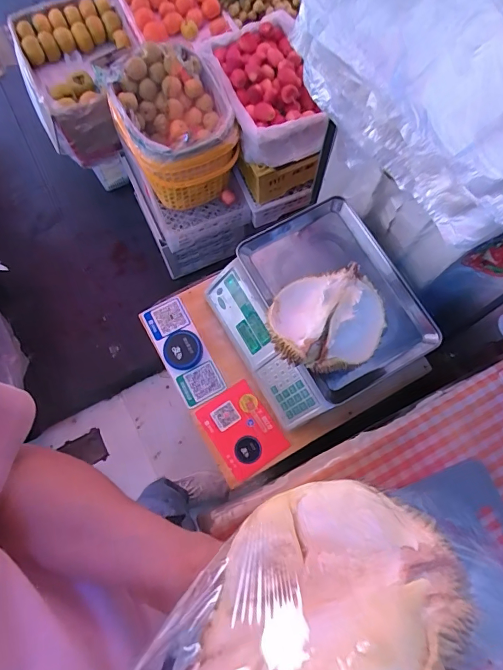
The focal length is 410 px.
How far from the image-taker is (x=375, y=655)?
17.5 cm

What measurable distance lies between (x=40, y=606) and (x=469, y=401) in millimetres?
611

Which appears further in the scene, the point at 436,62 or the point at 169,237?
the point at 169,237

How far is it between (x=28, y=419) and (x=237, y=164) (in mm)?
993

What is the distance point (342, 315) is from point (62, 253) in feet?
4.290

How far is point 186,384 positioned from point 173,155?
1.874 feet

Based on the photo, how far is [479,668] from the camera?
54.3cm

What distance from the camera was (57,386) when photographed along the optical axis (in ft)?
4.757

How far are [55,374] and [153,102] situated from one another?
0.937 meters

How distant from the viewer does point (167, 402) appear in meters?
1.474

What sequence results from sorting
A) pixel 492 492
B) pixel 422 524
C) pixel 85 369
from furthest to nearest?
pixel 85 369 > pixel 492 492 > pixel 422 524

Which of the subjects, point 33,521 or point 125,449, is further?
point 125,449

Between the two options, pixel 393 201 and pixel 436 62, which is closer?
pixel 436 62

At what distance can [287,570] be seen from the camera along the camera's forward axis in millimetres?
264

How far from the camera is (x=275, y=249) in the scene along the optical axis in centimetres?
76.5

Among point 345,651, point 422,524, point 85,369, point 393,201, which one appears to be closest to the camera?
point 345,651

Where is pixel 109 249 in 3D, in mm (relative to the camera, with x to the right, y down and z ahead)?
(-539, -327, 1566)

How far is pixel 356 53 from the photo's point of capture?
0.384 meters

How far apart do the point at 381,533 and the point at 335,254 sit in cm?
59.9

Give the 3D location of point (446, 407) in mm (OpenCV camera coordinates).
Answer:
(304, 113, 642)

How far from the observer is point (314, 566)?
259 millimetres

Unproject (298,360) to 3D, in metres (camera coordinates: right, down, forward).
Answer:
(0.070, 0.038, 0.616)

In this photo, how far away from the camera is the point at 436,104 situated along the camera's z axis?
35.7 cm
